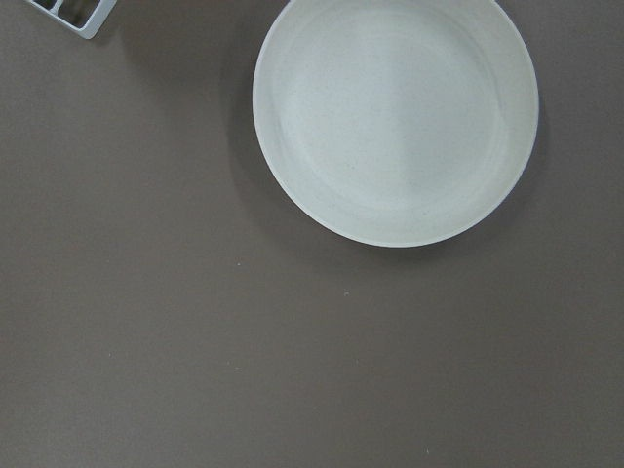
[request] Work out how far the spot at pixel (272, 341) is from the camera's viewpoint.
[reply] I'd estimate 13.3 in.
[request] Work out how far the spot at pixel (608, 378) is from the camera's viewpoint.
[reply] I'd estimate 13.6 in.
[request] Work out how far the spot at pixel (530, 200) is from the camera's viewpoint.
[reply] I'd estimate 13.6 in.
[request] Work out how far the spot at pixel (332, 330) is from the camera's viewpoint.
[reply] I'd estimate 13.3 in.
[request] Work out how far the spot at pixel (433, 124) is from the camera's viewpoint.
[reply] I'd estimate 13.4 in.
[request] Work out how far the spot at pixel (308, 383) is from the camera's viewpoint.
[reply] I'd estimate 13.3 in.
[request] What's the range from the camera to the spot at pixel (57, 234)?
[reply] Approximately 13.1 in.
[request] How far is the spot at pixel (530, 200) to the spot at pixel (332, 330)?
[reply] They're about 7.1 in apart.
